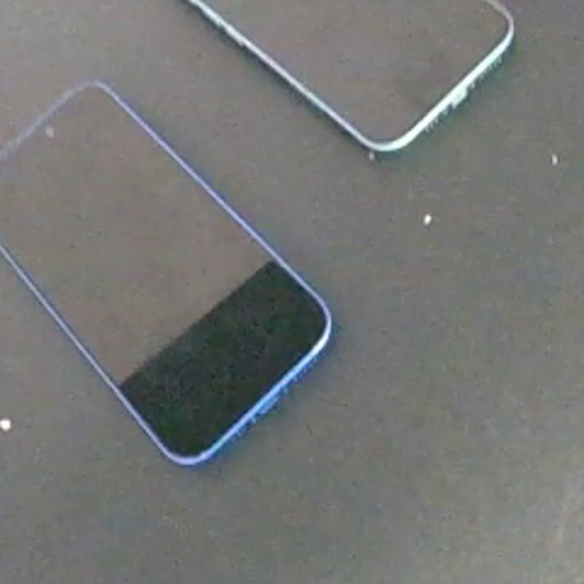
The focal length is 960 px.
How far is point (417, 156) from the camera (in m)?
0.33
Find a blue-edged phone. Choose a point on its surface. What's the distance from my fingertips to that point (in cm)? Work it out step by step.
Where the fingertips would meet: pixel (260, 526), depth ≈ 9.6 cm
Blue-edged phone: pixel (183, 310), depth ≈ 33.2 cm
Forward = object depth - fingertip depth = 33.2 - 9.6 = 23.6 cm
Right of the fingertips ≈ -2.5 cm
Down from the fingertips ≈ 0.6 cm
Straight-line distance = sqrt(forward^2 + right^2 + down^2) = sqrt(23.6^2 + (-2.5)^2 + 0.6^2) = 23.7 cm
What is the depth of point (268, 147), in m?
0.35
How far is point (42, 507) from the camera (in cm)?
31.6
